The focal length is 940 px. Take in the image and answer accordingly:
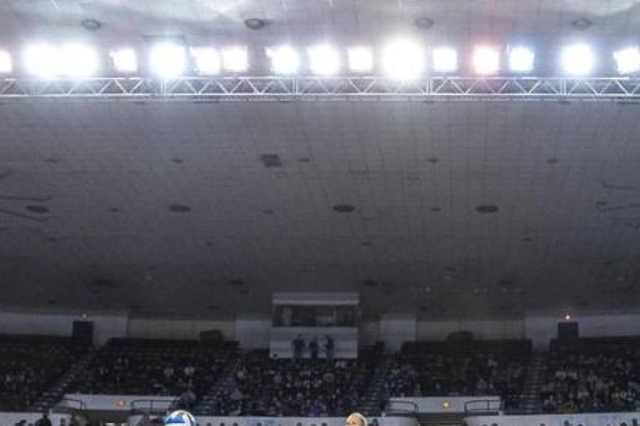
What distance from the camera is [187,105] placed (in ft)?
63.7

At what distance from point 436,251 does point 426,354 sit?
7.93 metres

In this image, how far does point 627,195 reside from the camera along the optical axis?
2320 cm

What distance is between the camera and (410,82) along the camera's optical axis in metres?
16.2

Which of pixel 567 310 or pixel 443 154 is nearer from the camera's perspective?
pixel 443 154

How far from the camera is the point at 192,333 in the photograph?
37968 mm

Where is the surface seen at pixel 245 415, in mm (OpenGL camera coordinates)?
(-2447, -6618, -30444)

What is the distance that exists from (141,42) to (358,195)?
27.2 feet

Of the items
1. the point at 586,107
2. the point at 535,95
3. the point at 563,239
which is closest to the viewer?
the point at 535,95

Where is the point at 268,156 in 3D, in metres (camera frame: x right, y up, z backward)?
(-1.16, 1.26, -21.67)

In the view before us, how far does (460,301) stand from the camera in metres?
34.0

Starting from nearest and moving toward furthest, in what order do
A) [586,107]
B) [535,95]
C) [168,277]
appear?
1. [535,95]
2. [586,107]
3. [168,277]

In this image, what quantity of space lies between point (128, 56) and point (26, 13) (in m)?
1.79

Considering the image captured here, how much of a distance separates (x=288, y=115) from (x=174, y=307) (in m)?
18.1

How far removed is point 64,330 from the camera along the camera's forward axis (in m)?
37.7

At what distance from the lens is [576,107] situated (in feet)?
61.6

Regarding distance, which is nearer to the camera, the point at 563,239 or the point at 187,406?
the point at 563,239

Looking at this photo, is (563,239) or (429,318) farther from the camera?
(429,318)

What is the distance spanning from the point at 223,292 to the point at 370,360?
602cm

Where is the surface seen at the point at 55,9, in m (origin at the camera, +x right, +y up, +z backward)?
(-4.36, 3.33, -16.28)

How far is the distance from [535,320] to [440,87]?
21.6 meters

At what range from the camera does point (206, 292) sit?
33.9m

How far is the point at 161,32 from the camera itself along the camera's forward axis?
1677 cm
